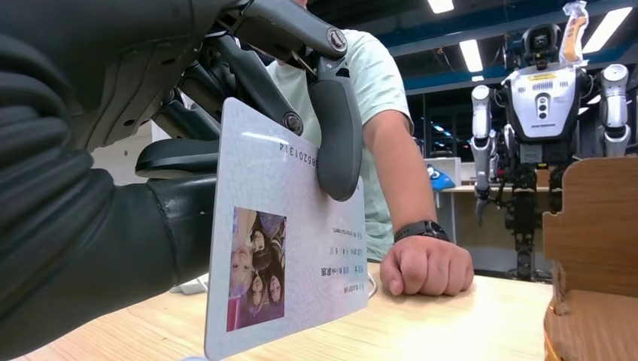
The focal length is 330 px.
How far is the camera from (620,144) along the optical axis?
1.41 meters

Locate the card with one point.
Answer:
(314, 247)
